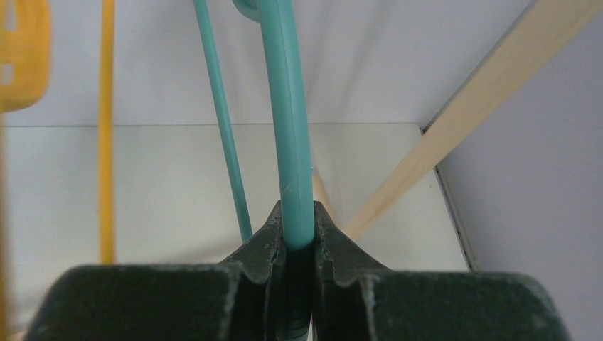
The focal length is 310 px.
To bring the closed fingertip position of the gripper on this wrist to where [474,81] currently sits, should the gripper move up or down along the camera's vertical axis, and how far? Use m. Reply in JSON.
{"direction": "up", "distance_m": 0.076}

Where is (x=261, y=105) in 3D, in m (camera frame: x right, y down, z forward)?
(-0.082, -0.126, 0.591)

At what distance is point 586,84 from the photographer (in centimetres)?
40.9

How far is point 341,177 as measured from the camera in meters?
0.613

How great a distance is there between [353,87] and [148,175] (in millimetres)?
413

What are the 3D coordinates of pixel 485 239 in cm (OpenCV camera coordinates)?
(35.1, 13.3, 59.0)

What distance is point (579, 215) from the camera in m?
0.426

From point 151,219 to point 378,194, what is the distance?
0.390 m

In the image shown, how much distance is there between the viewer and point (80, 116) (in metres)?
0.552

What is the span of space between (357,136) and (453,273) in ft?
2.119

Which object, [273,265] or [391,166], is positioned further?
[391,166]

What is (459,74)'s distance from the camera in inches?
23.18

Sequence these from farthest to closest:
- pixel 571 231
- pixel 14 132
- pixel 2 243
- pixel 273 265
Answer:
pixel 14 132 → pixel 2 243 → pixel 571 231 → pixel 273 265

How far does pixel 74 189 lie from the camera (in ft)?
1.727

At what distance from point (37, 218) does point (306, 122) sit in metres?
0.606

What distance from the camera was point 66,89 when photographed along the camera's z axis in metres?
0.495

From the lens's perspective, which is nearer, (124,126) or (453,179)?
(124,126)

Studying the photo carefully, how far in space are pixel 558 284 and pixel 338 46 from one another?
0.496m

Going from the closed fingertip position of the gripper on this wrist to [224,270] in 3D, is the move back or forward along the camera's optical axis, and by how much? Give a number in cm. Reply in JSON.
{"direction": "back", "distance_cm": 11.6}

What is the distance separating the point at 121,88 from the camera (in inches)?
20.03

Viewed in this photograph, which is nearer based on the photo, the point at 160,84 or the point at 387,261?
the point at 160,84

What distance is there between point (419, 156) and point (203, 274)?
265mm

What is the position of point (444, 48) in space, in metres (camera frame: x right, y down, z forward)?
(0.242, -0.210, 0.524)

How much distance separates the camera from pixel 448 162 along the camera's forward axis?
685 millimetres

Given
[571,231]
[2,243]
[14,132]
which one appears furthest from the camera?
[14,132]

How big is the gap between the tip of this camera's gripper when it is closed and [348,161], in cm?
49.3

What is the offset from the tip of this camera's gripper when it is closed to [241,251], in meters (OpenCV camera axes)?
(-0.016, 0.006, -0.063)
